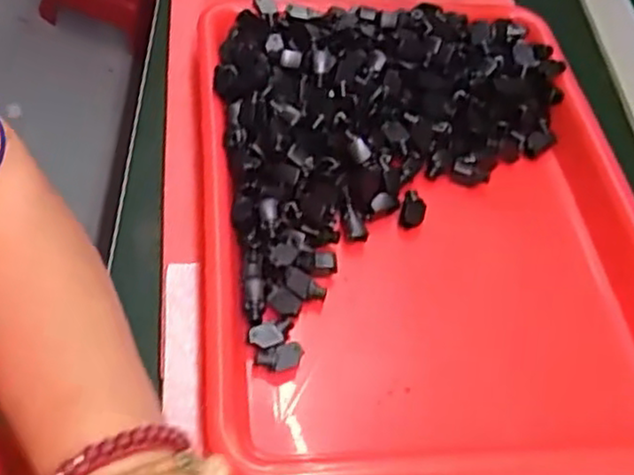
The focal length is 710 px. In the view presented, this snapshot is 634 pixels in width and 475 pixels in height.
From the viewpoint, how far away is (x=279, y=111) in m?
0.420

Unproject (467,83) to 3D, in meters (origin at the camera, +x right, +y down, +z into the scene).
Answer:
(0.097, -0.100, 0.462)

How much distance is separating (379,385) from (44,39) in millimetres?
1448

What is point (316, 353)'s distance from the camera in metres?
0.382

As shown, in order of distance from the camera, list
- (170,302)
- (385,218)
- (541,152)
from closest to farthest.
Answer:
1. (170,302)
2. (385,218)
3. (541,152)

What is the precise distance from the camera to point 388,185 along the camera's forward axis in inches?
16.90

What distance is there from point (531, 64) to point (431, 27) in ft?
0.230

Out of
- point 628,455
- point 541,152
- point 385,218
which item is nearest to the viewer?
point 628,455

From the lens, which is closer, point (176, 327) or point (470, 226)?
point (176, 327)

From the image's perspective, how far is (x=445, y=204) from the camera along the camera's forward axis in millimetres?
444

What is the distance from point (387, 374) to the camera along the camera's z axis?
0.375 metres

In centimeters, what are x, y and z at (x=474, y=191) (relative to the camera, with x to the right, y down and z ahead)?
(9.7, -2.9, 45.0)

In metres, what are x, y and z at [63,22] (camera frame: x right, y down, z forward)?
(-0.564, -0.479, 1.511)

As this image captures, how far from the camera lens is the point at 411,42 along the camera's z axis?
454mm

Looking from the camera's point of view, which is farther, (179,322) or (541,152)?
(541,152)

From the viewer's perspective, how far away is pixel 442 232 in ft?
1.417

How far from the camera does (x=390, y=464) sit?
1.060ft

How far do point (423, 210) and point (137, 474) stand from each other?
246mm

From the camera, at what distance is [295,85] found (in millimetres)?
440

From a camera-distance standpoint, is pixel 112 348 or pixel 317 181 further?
pixel 317 181

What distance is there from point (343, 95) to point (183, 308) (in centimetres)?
16.3

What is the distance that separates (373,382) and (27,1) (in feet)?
4.810
